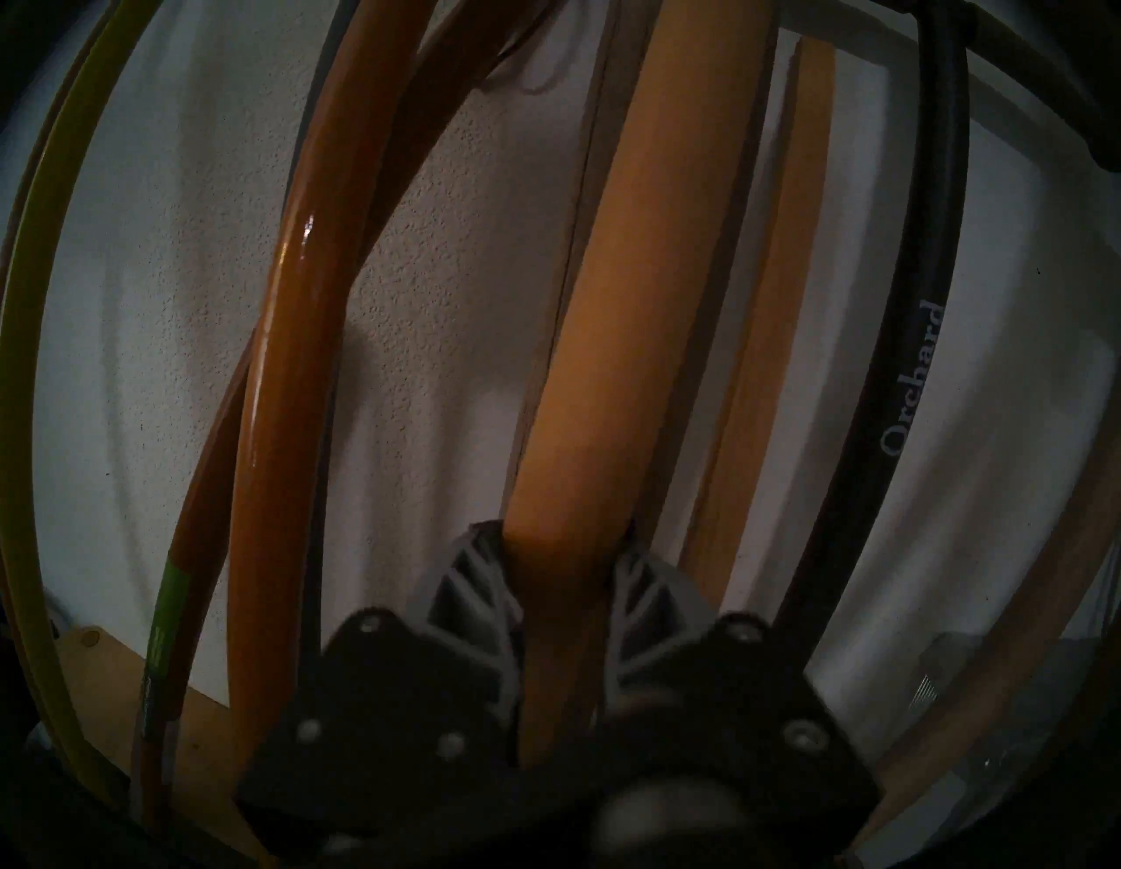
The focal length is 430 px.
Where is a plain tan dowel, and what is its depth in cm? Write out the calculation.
Position in the image: (749, 408)
Endpoints: (745, 318), (795, 329)
Size in the image = sqrt((795 - 745)^2 + (329 - 318)^2) = 51 px
Actual size: about 2.1 cm
Depth = focal length * actual size / size in the image = 430 * 2.1 / 51 = 17.7 cm
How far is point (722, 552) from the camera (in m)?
0.17
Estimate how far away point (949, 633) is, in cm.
27.6
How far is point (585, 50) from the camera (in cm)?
20.5
